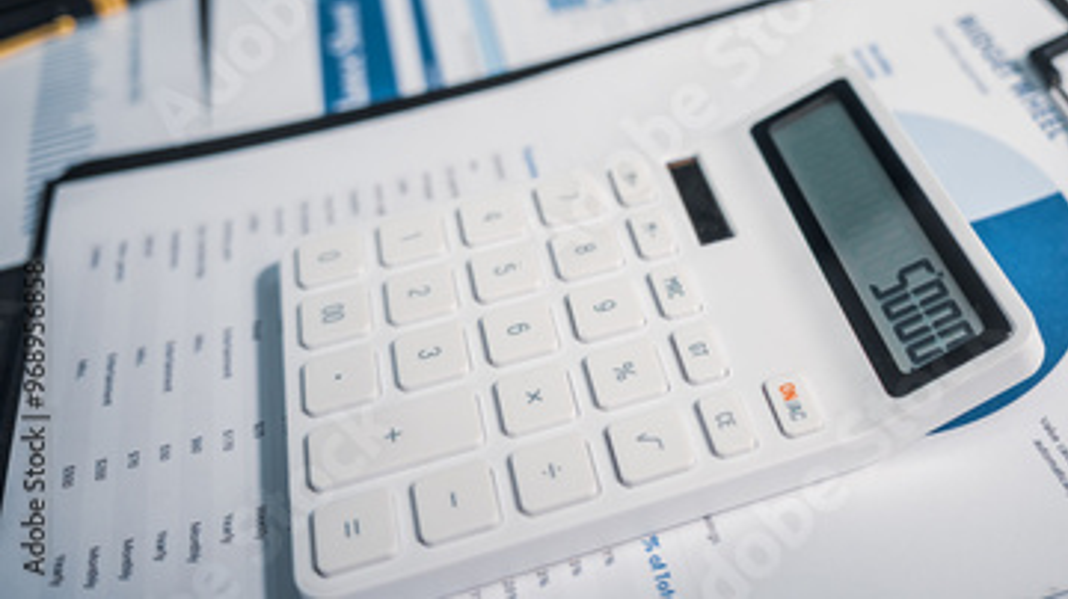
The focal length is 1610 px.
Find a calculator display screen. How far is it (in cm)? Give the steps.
Pixel: (879, 241)
Edges: (796, 105), (953, 363)
Size in the image = √((953 − 796)² + (363 − 105)²) = 302 px
Actual size ≈ 7.9 cm
Depth = focal length × actual size ÷ size in the image = 1610 × 7.9 ÷ 302 = 42.1 cm
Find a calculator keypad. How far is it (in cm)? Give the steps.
Pixel: (511, 366)
Edges: (304, 407), (713, 324)
Size in the image = √((713 − 304)² + (407 − 324)²) = 417 px
Actual size ≈ 10.5 cm
Depth = focal length × actual size ÷ size in the image = 1610 × 10.5 ÷ 417 = 40.5 cm
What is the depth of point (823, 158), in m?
0.446
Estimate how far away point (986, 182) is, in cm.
46.1
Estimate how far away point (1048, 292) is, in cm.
43.1
